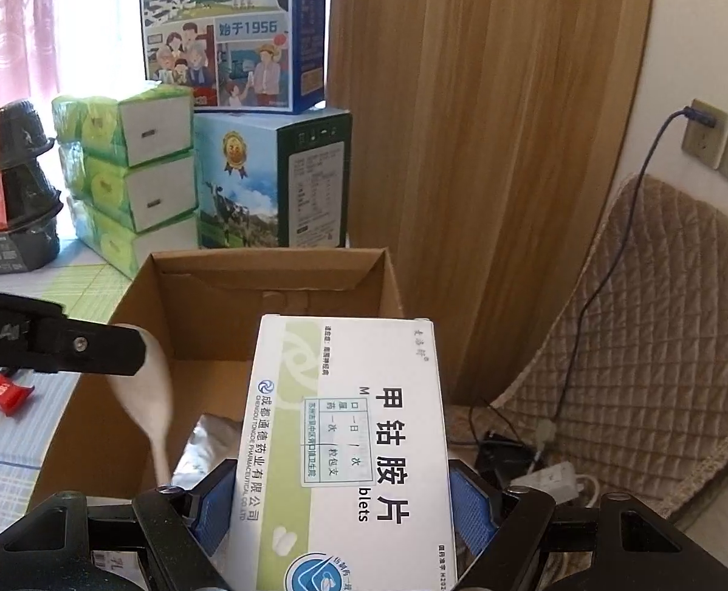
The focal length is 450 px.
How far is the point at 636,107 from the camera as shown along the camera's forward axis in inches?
24.49

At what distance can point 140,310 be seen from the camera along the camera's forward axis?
1.135 feet

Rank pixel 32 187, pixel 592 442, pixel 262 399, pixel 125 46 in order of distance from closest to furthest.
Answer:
1. pixel 262 399
2. pixel 32 187
3. pixel 592 442
4. pixel 125 46

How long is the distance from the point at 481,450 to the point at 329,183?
0.497 m

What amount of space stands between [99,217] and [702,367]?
2.592ft

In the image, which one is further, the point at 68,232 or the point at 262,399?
the point at 68,232

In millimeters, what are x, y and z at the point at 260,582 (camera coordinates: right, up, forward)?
(-27, -74, 99)

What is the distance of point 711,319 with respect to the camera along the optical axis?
1.403 feet

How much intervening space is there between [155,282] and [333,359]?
28.5 cm

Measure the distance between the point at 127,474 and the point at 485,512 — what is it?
0.298 metres

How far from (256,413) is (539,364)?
74.7 cm

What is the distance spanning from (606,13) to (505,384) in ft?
2.539

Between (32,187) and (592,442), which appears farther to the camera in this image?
(592,442)

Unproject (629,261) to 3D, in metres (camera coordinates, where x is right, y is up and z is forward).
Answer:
(0.391, 0.062, 0.590)

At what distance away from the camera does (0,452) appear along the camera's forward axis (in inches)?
12.43

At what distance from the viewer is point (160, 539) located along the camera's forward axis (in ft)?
0.215

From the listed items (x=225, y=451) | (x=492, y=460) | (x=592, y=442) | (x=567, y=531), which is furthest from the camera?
(x=492, y=460)

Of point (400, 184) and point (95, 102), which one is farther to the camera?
point (400, 184)

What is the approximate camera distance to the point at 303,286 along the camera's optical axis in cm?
39.6

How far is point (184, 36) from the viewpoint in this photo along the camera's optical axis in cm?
46.6

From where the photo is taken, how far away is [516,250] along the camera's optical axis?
0.775 meters

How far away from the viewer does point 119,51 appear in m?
1.279

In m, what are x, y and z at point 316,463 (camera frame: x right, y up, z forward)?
(-0.014, -0.048, 0.126)
